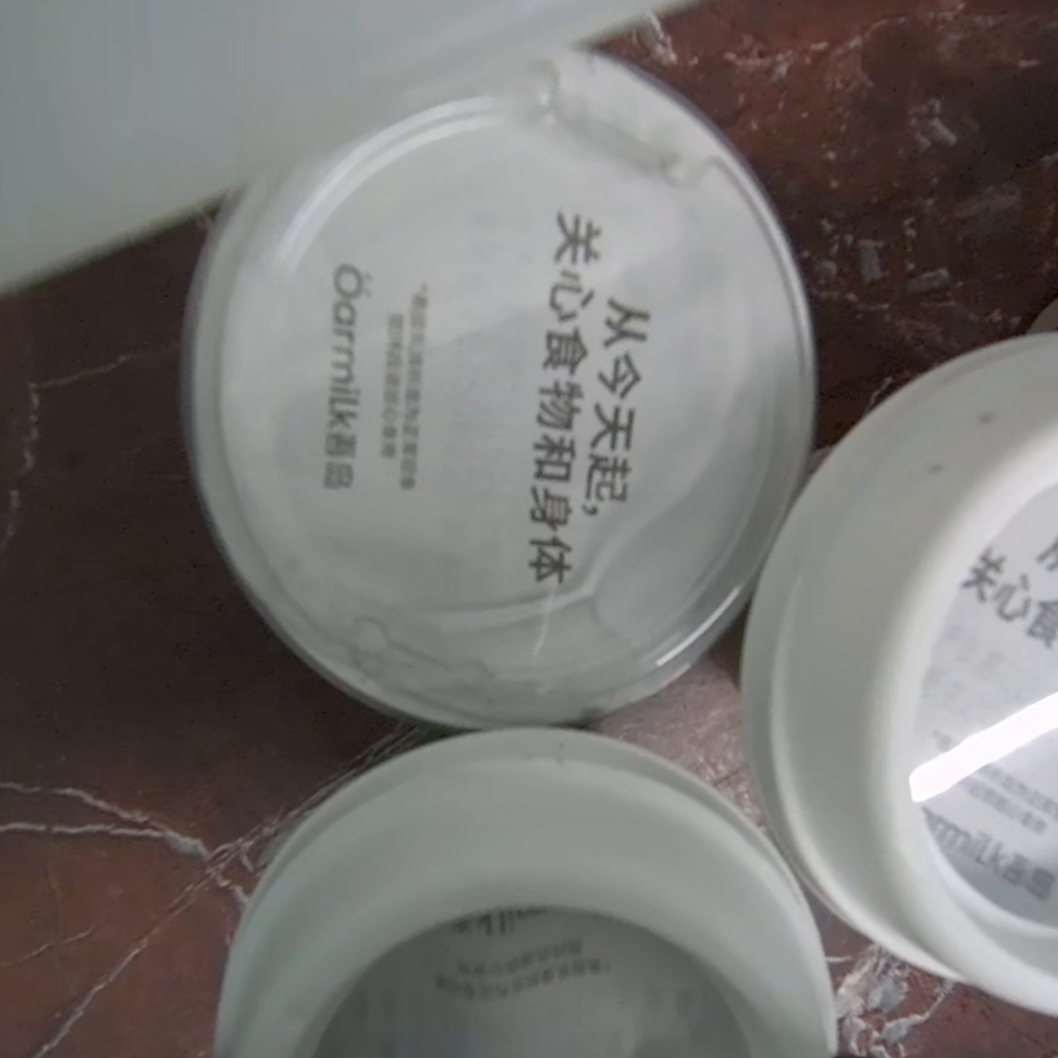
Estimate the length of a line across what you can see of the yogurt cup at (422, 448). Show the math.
Real size ≈ 7.1 cm
Edge pixels: (215, 533), (801, 293)
Apparent size = √((801 − 215)² + (533 − 293)²) = 633 px
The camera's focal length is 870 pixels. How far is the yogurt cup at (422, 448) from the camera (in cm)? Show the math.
Distance from the camera = focal length × real size ÷ apparent size = 870 × 7.1 ÷ 633 = 9.8 cm
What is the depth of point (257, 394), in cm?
9.5
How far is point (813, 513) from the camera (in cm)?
9.4
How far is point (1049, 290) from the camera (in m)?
0.16
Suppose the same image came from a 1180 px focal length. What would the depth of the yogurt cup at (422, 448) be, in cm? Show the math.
Distance from the camera = focal length × real size ÷ apparent size = 1180 × 7.1 ÷ 633 = 13.2 cm
